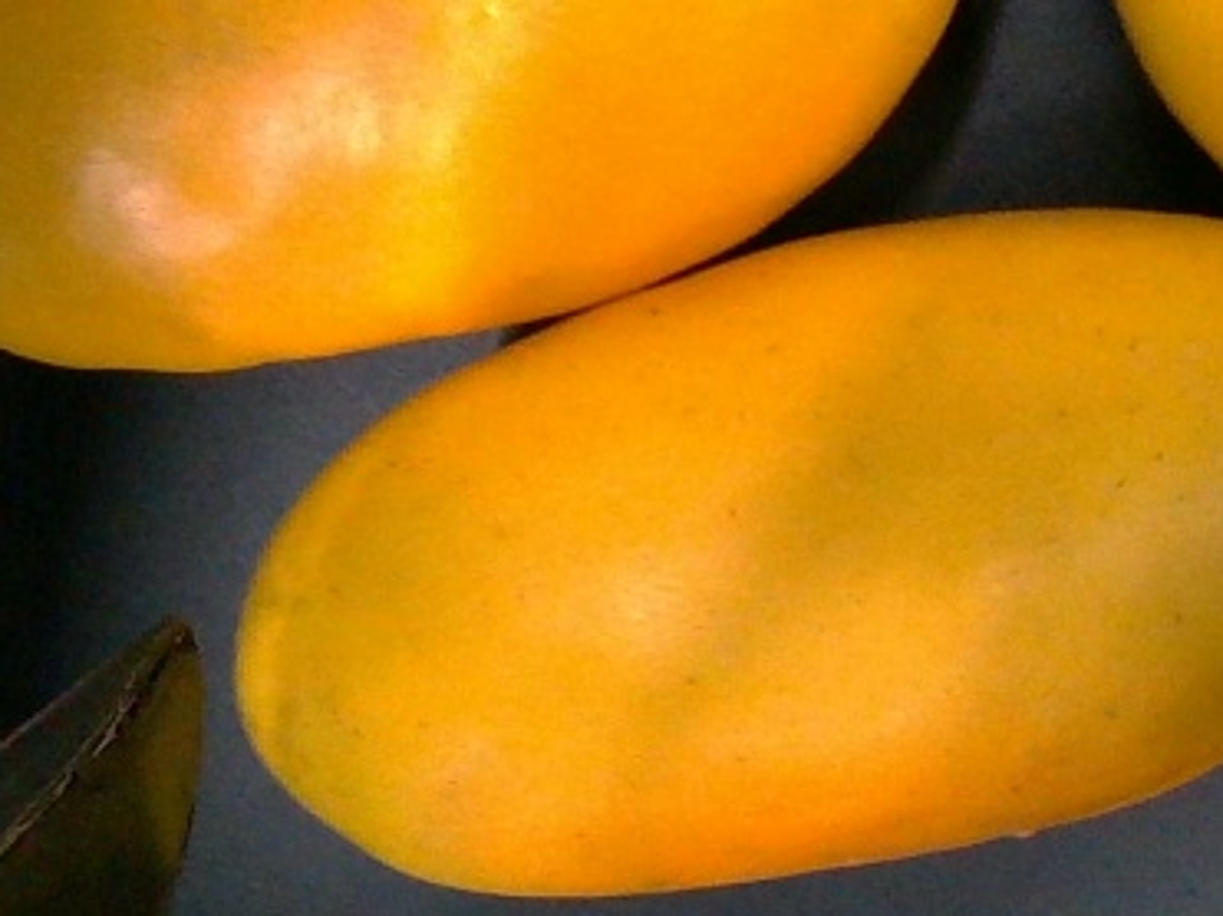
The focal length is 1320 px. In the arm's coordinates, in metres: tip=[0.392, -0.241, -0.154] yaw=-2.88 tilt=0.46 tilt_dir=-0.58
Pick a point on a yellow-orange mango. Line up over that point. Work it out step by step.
Yellow-orange mango: pixel (862, 548)
Going straight down, the gripper lands at: (734, 679)
Offset right in the picture ≈ 0.009 m
Offset up in the picture ≈ 0.010 m
Picture right, in the arm's axes = (cos(yaw), sin(yaw)) = (cos(-2.88), sin(-2.88)) = (-0.966, -0.259)
Picture up, in the arm's axes = (-sin(yaw), cos(yaw)) = (0.259, -0.966)
Move = offset right × picture right + offset up × picture up = 0.009 × (-0.966, -0.259) + 0.010 × (0.259, -0.966) = (-0.006, -0.012) m
Target = tip + move = (0.392, -0.241) + (-0.006, -0.012) = (0.386, -0.253) m
Length of the move = √((-0.006)² + (-0.012)²) = 0.013 m
Already lined up (within 0.02 m)? 0.013 < 0.02, so yes
